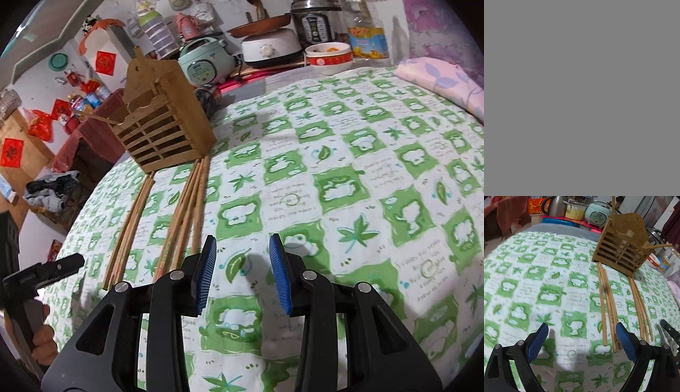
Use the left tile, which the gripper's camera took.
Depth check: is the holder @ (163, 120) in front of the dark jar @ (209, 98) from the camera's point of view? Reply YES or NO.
YES
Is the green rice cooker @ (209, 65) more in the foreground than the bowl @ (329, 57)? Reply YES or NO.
NO
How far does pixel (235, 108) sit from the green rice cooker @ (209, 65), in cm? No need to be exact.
Roughly 36 cm in a straight line.
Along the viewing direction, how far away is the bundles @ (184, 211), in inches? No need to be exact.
Looks like 8 in.
